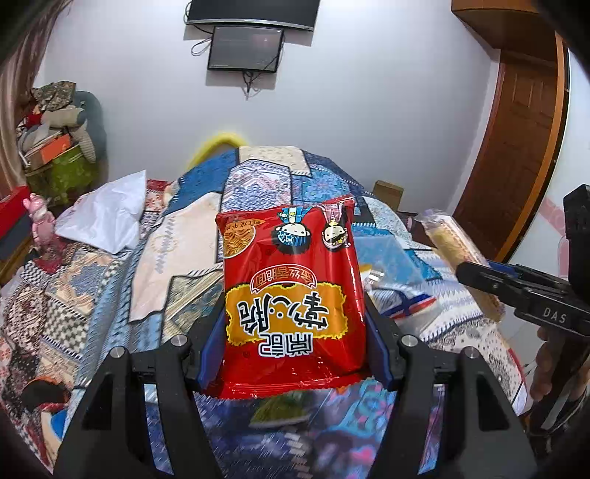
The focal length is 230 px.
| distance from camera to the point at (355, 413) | 19.0 centimeters |
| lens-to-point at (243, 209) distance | 50.6 centimeters |
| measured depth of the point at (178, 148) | 122.7 centimeters |
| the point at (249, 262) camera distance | 10.3 centimeters |
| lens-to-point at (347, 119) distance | 131.5 centimeters |
